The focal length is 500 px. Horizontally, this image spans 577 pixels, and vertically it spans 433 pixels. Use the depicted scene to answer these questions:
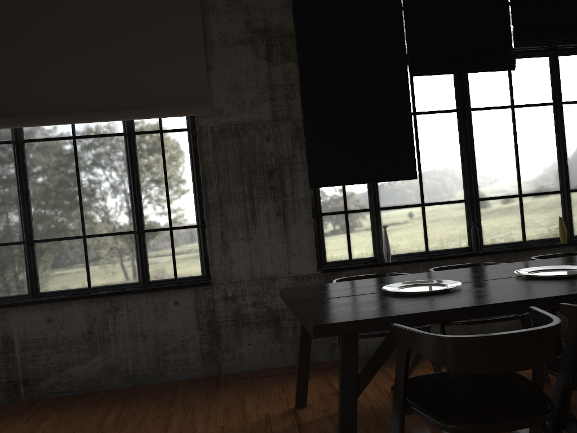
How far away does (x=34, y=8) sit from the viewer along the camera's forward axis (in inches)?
197

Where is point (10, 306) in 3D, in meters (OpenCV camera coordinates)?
(-2.78, 0.74, 4.99)

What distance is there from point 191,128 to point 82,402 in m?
2.95

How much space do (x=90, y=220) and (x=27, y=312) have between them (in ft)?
3.61

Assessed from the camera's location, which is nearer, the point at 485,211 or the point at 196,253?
the point at 196,253

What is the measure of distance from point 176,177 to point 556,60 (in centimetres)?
458

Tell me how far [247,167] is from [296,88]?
1.00 meters

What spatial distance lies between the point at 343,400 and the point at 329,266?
115 inches

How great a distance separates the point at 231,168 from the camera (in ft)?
17.4

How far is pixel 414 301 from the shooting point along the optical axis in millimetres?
2962

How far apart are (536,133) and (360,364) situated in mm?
3378

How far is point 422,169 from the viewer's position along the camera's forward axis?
5667mm

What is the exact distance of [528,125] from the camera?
5.82 meters

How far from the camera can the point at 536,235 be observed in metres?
5.84

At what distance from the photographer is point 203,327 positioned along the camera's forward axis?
5.27 meters

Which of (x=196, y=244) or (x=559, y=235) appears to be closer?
(x=196, y=244)

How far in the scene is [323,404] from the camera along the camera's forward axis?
13.7ft

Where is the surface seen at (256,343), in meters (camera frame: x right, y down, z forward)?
(-0.34, 1.18, 5.34)

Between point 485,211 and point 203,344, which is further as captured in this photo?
point 485,211

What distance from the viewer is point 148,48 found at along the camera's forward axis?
515cm

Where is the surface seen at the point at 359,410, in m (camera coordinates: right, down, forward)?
(0.57, 1.41, 3.97)
